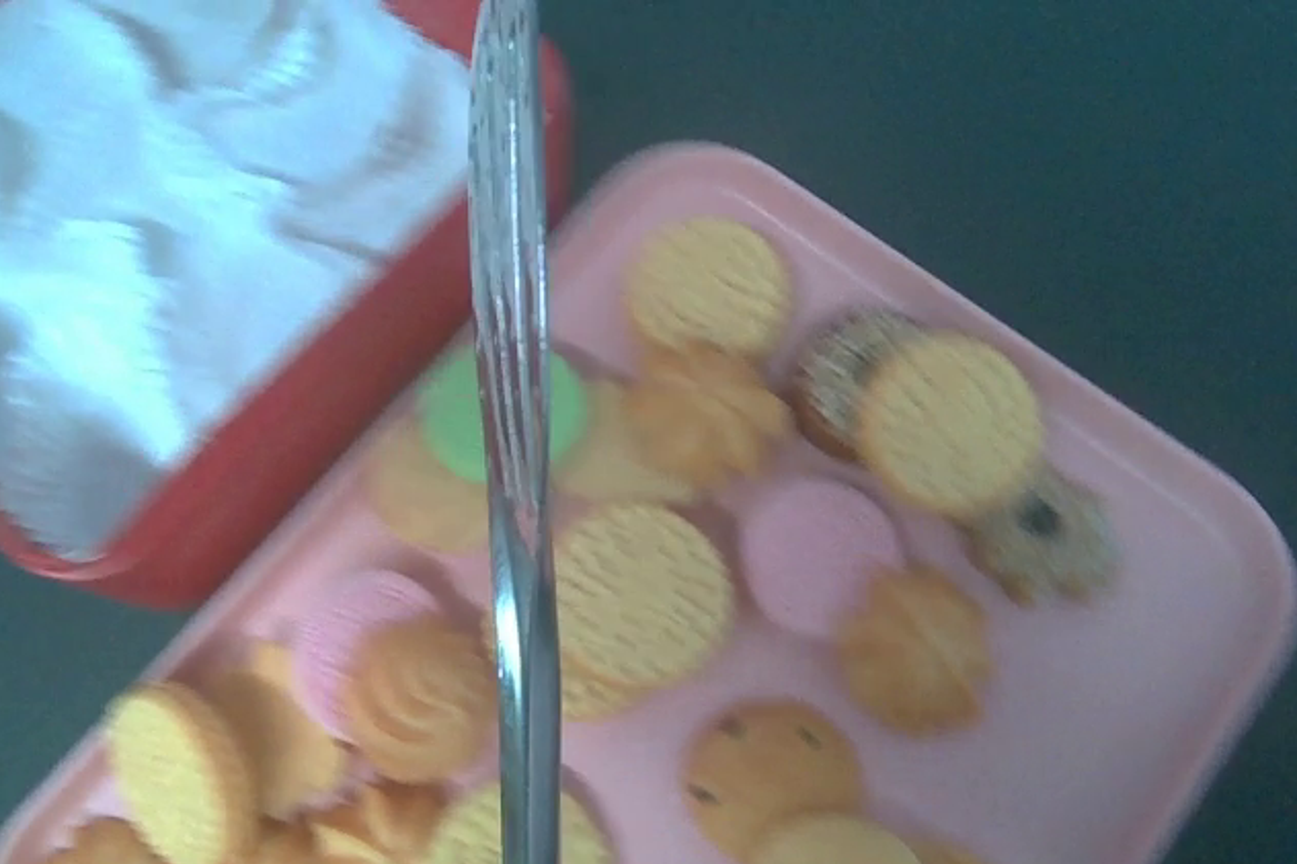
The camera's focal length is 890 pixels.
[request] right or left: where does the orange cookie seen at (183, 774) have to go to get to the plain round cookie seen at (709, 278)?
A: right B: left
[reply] A
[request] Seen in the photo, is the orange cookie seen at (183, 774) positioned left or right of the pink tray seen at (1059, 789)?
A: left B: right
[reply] A
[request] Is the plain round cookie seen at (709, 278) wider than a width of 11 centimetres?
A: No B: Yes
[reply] A
